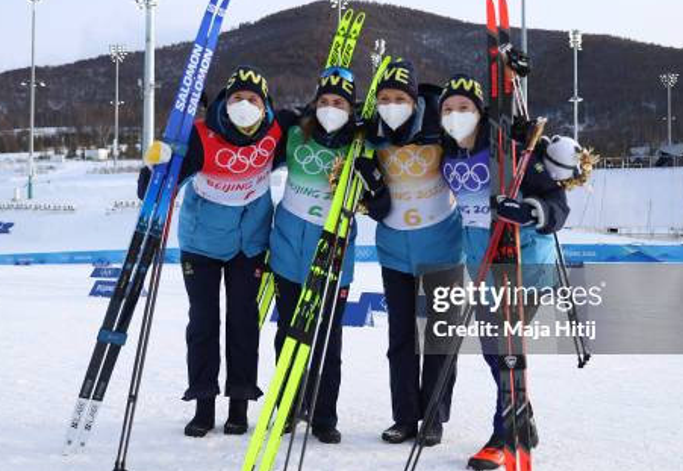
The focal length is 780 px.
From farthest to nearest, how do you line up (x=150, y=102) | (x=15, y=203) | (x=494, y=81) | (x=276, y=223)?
(x=15, y=203) → (x=150, y=102) → (x=276, y=223) → (x=494, y=81)

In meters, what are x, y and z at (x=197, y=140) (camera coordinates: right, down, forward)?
(-0.70, -0.47, 3.79)

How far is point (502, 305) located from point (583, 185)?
69 centimetres

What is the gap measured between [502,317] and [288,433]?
1.20 metres

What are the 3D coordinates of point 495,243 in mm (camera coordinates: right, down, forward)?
(642, 31, 3259)

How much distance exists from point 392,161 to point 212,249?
3.20ft

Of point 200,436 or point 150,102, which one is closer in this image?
point 200,436

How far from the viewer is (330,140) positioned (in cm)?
370

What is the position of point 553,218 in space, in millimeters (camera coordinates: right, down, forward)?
(895, -71, 3308)

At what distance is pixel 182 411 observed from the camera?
422 centimetres

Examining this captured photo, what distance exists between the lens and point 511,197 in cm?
320

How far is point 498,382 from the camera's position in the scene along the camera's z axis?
11.0 ft

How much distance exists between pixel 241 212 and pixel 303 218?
31cm

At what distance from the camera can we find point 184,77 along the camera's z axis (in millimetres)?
3687

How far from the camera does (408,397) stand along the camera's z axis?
3.73 meters

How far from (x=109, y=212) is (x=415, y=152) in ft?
84.3

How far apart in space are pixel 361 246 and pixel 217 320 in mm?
15603

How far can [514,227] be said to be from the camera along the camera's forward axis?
128 inches

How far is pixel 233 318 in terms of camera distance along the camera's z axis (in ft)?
12.7

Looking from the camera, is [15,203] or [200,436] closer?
[200,436]

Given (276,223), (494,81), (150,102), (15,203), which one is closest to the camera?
(494,81)

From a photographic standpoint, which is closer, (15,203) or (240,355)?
(240,355)

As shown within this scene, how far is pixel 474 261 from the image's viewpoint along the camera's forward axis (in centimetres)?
359
